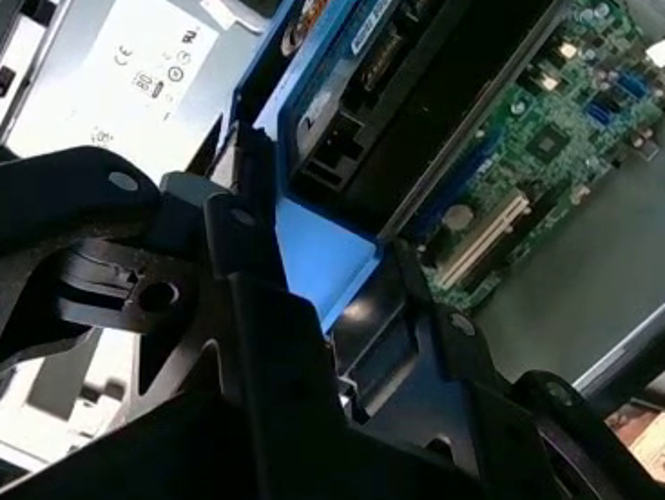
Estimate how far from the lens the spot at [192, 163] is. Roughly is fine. about 33 centimeters
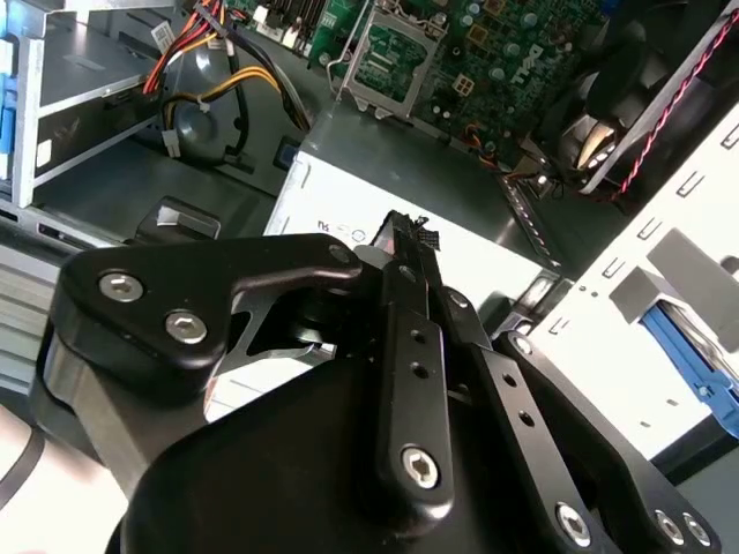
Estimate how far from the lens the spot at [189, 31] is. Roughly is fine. about 26 centimeters
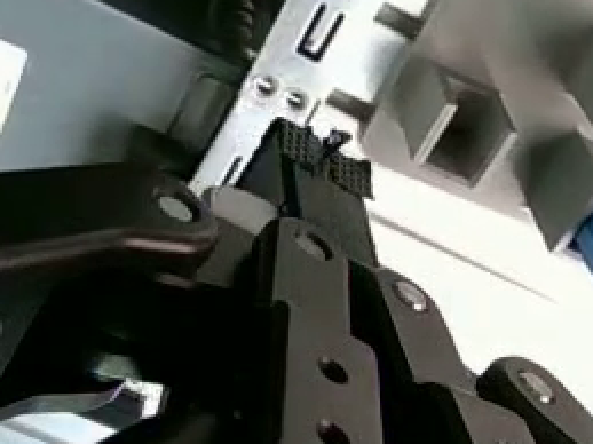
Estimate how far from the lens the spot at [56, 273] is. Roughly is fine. about 10 centimeters
